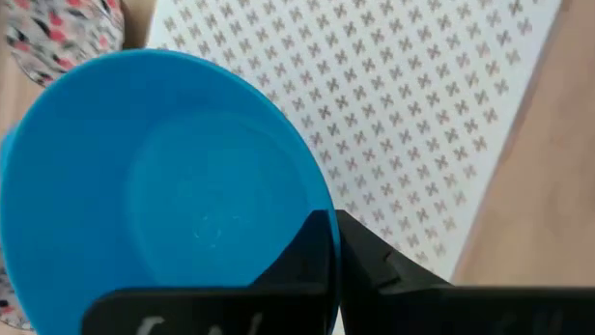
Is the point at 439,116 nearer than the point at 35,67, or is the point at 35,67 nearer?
the point at 439,116

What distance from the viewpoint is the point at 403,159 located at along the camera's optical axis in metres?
0.180

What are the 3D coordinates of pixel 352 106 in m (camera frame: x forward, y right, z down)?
(0.181, 0.032, -0.035)

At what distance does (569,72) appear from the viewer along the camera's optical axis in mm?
285

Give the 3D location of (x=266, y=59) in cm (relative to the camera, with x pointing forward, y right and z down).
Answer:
(18.5, -1.8, -6.4)

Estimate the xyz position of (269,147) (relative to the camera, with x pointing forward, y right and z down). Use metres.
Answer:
(0.133, -0.012, -0.008)

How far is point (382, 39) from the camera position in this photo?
0.175 meters

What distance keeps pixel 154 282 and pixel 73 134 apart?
73mm

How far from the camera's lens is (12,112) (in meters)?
0.365

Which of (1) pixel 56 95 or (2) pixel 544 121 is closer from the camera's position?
(1) pixel 56 95

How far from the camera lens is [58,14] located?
32.0 cm

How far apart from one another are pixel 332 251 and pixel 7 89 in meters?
0.456

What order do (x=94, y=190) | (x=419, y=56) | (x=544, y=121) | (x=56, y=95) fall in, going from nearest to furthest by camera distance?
(x=56, y=95), (x=94, y=190), (x=419, y=56), (x=544, y=121)

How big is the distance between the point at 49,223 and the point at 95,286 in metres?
0.031

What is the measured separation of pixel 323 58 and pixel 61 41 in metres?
0.305

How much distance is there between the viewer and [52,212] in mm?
120

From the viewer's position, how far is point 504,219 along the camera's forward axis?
0.998ft

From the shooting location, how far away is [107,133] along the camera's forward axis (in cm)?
12.6

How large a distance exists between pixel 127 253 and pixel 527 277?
1.176 ft

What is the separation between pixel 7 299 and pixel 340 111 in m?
0.415

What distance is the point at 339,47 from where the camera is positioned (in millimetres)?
179

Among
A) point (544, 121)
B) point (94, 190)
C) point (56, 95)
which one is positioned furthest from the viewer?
point (544, 121)

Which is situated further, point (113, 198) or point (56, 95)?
point (113, 198)
